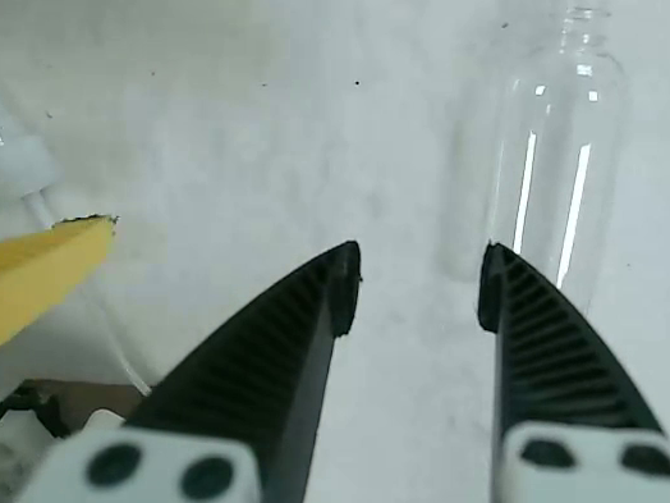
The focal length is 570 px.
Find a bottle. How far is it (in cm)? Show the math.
Position in the image: (564, 106)
Endpoints: (499, 142), (617, 163)
Size in the image = √((617 - 499)² + (163 - 142)²) = 120 px
Physical size ≈ 4.7 cm
Depth = focal length · physical size / size in the image = 570 · 4.7 / 120 = 22.3 cm
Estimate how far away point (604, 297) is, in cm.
23.8
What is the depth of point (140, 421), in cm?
8.4
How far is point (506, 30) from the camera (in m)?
0.203
